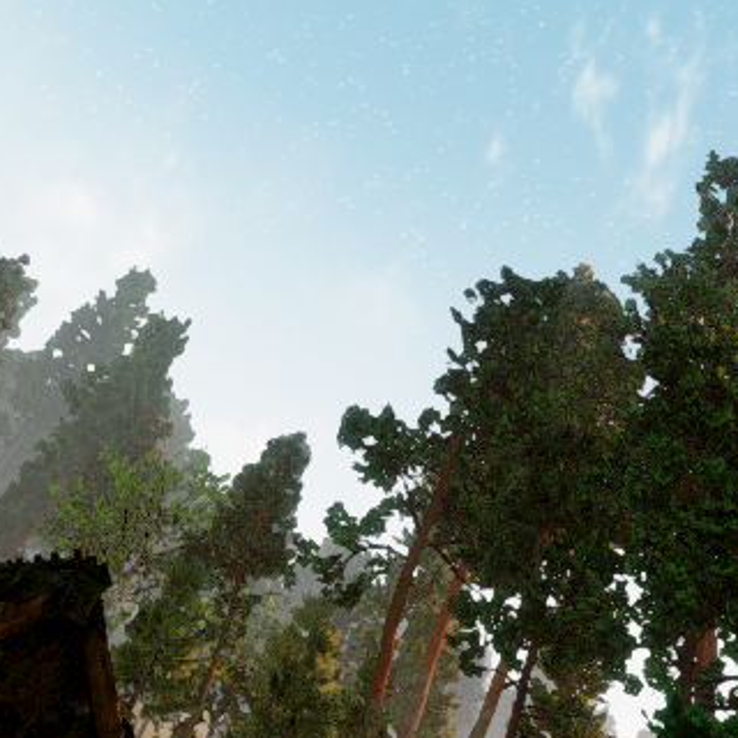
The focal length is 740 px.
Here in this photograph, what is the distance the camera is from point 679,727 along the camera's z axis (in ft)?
40.5

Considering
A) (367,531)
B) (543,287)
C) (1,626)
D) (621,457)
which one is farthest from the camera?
(543,287)

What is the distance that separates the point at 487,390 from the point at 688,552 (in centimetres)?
1836

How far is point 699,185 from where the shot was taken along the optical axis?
66.7 meters

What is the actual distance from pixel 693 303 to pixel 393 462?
2336cm

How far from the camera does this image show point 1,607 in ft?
35.3

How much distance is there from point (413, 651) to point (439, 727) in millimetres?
9058

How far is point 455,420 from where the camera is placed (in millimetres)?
48589

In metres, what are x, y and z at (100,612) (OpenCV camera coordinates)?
(-3.82, 3.39, 10.85)

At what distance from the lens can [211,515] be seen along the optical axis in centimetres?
6601

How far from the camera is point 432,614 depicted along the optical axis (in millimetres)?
75905

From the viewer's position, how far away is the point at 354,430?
43.9 m

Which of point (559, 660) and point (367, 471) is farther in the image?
point (367, 471)

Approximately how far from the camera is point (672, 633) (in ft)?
104

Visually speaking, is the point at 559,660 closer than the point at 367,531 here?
Yes

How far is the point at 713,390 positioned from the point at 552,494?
936 centimetres

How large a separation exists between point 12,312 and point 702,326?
68.2m

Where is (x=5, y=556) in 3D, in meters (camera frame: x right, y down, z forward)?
(-37.80, 19.18, 78.71)

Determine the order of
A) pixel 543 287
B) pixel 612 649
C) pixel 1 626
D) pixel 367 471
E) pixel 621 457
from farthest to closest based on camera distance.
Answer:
1. pixel 543 287
2. pixel 367 471
3. pixel 621 457
4. pixel 612 649
5. pixel 1 626

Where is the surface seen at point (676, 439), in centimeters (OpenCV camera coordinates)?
(1355, 294, 3330)

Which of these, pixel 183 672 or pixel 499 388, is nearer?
pixel 499 388

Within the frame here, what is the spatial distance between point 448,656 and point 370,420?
4319cm

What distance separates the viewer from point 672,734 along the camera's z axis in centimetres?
1247
